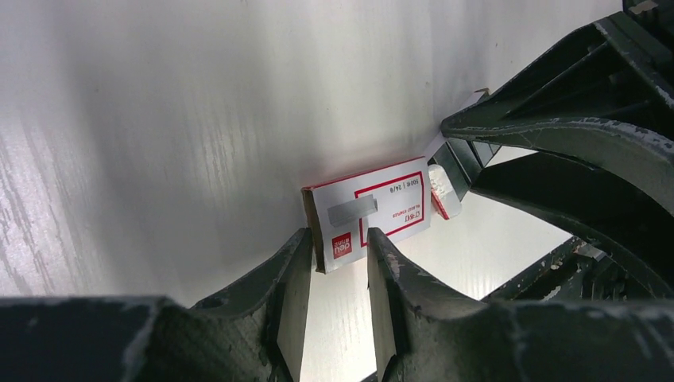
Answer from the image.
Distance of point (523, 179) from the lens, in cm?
Maybe 18.2cm.
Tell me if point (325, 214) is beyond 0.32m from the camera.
no
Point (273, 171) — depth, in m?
0.139m.
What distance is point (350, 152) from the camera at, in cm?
The depth is 16.0cm.
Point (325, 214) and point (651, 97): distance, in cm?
The distance is about 11.7cm.
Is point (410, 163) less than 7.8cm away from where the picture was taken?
no
